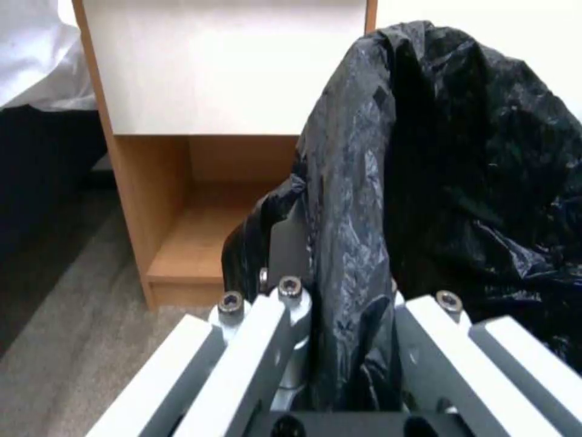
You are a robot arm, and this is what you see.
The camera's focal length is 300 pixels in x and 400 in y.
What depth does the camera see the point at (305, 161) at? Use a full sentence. The camera is separated from the point at (305, 161) by 5.3 inches.
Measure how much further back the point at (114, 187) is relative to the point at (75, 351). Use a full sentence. In this image, the point at (114, 187) is behind the point at (75, 351) by roughly 15.0 inches.
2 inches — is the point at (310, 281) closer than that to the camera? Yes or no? no
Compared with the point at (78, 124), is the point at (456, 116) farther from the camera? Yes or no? no
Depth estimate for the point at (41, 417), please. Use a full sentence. The camera depth at the point at (41, 417) is 17.6 inches.
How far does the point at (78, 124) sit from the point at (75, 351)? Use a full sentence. The real-world distance between the point at (75, 351) and the point at (78, 124) is approximately 12.0 inches.
